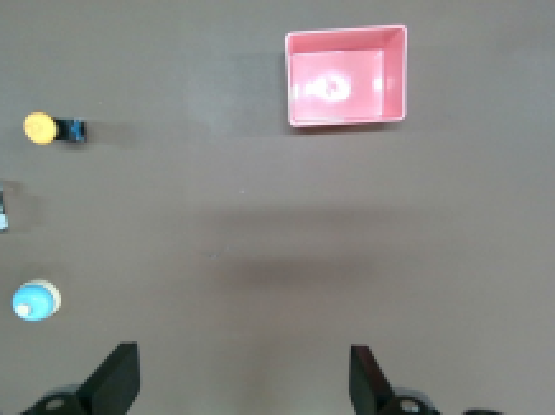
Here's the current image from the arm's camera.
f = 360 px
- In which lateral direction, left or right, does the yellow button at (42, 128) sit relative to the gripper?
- My answer: left.
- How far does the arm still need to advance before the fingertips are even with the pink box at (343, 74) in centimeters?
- 36.0 cm from the fingertips.
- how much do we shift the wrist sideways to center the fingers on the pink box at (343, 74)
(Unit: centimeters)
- My estimate is 11.5 cm to the right.
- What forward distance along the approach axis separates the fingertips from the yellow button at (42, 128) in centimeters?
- Estimated 30.2 cm.
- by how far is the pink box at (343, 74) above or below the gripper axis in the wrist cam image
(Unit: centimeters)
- Estimate: 22.7 cm up.
